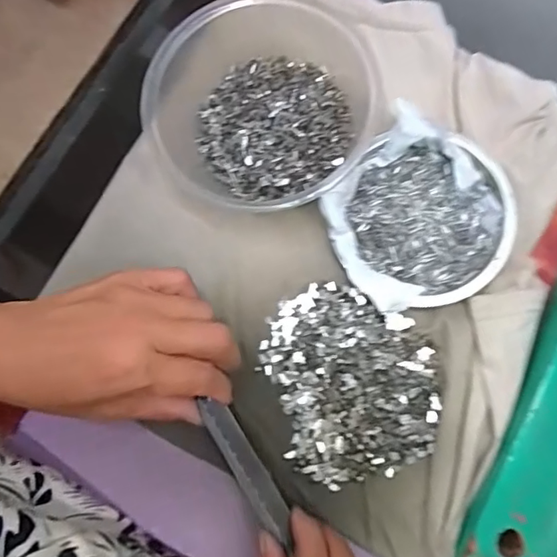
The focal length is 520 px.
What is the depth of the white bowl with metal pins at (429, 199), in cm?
35.2
